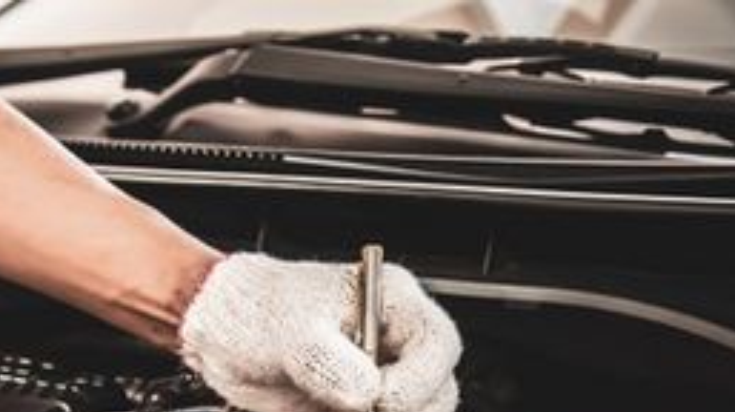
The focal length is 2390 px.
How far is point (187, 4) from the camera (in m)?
1.652
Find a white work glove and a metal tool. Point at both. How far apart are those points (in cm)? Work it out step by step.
White work glove: pixel (321, 356), depth ≈ 117.8 cm
Metal tool: pixel (373, 350), depth ≈ 118.2 cm
Offset in the image plane ≈ 2.6 cm
Depth offset = 118.2 - 117.8 = 0.4 cm
Total distance = √(offset in the image plane² + depth offset²) = √(2.6² + 0.4²) = 2.6 cm
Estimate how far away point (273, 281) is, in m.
1.233
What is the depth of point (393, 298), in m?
1.208
